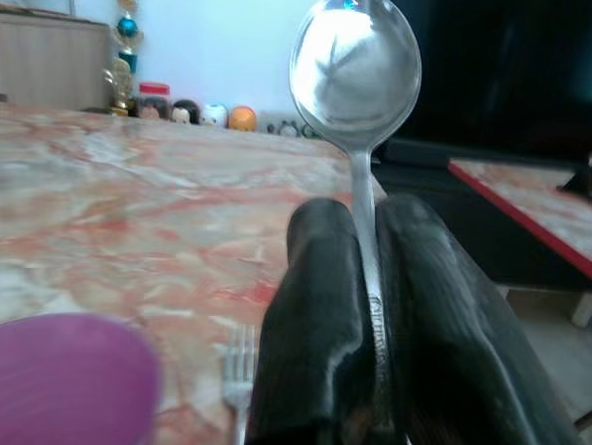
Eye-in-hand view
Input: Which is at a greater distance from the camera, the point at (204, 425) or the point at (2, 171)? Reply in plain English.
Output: Seen from the camera, of the point at (204, 425) and the point at (2, 171) the further one is the point at (2, 171).
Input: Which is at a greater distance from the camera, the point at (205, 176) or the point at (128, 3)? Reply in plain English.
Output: Seen from the camera, of the point at (205, 176) and the point at (128, 3) the further one is the point at (128, 3).
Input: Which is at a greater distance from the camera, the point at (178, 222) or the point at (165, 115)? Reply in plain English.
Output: Seen from the camera, of the point at (178, 222) and the point at (165, 115) the further one is the point at (165, 115).
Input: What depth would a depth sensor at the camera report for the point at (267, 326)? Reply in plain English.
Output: Relative to the camera, the point at (267, 326) sits at a depth of 0.068 m.
